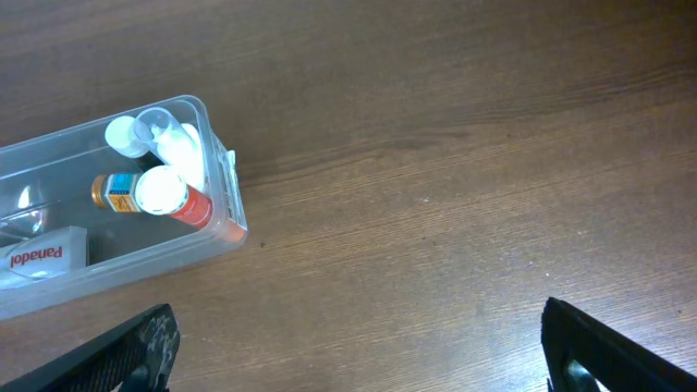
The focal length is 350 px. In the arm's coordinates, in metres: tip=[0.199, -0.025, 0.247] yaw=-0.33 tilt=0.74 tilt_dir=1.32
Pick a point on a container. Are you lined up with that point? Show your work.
Container: pixel (47, 200)
Going straight down, the gripper lands at: (363, 313)
Error right in the picture ≈ -0.351 m
Error up in the picture ≈ 0.113 m
Picture right, in the arm's axes = (cos(yaw), sin(yaw)) = (cos(-0.33), sin(-0.33)) = (0.946, -0.324)
Picture up, in the arm's axes = (-sin(yaw), cos(yaw)) = (0.324, 0.946)
Move = error right * picture right + error up * picture up = -0.351 * (0.946, -0.324) + 0.113 * (0.324, 0.946) = (-0.295, 0.221) m
Target = tip + move = (0.199, -0.025) + (-0.295, 0.221) = (-0.096, 0.196) m
Distance to move = sqrt((-0.295)^2 + 0.221^2) = 0.369 m
Lined up (within 0.02 m)? 0.369 >= 0.02, so no
